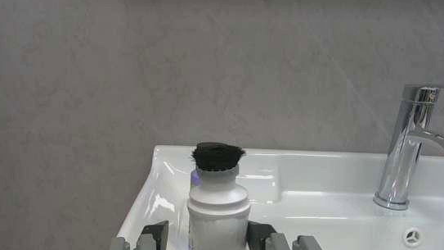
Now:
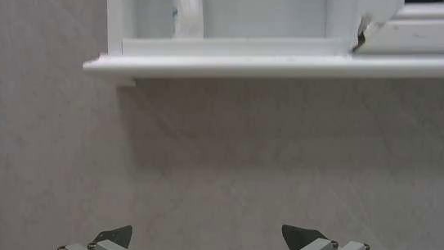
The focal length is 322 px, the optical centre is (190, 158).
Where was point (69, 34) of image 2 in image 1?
out of view
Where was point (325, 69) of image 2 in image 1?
out of view
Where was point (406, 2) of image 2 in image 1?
out of view
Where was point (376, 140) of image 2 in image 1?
out of view
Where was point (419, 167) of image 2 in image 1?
[386, 3]
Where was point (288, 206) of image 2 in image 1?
[266, 37]
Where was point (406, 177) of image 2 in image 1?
[374, 12]
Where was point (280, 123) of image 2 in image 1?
out of view
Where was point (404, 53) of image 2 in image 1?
out of view
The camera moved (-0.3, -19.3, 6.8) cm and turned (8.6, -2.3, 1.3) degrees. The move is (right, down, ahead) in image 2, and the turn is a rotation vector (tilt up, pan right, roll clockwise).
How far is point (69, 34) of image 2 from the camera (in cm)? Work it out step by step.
Match in image 1: out of view, so can't triangulate
Depth by eye ≈ 47.0 cm
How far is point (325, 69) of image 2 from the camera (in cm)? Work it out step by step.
Match in image 1: out of view, so can't triangulate
Depth by eye ≈ 34.3 cm
